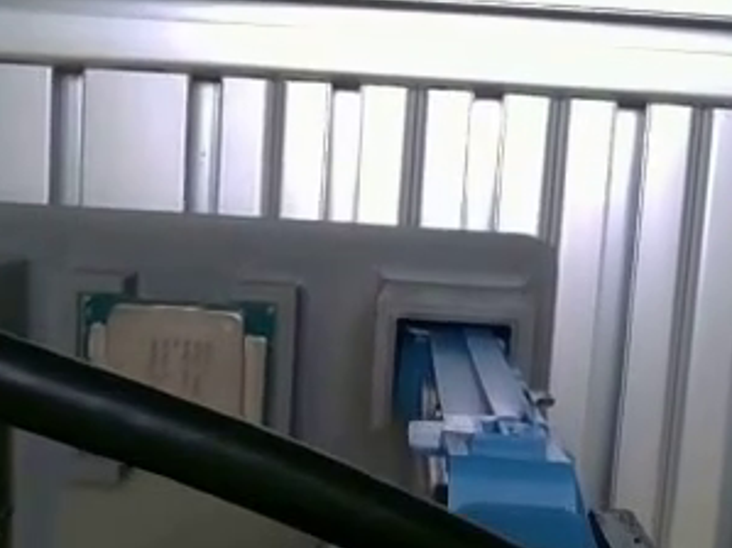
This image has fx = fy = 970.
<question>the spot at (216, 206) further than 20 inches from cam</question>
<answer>No</answer>
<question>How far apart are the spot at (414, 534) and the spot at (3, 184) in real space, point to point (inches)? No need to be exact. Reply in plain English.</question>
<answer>As the crow flies, the spot at (414, 534) to the spot at (3, 184) is 9 inches.</answer>
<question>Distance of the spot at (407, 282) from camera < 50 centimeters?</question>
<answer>Yes</answer>
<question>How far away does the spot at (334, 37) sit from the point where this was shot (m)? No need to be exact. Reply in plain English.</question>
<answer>The estimated depth of the spot at (334, 37) from the camera is 0.27 meters.</answer>
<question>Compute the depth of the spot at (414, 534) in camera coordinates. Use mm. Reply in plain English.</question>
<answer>Looking through the camera, the spot at (414, 534) is about 82 millimeters away.</answer>
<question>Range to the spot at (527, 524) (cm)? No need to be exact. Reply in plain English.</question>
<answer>Seen from the camera, the spot at (527, 524) lies at a depth of 11 centimeters.</answer>
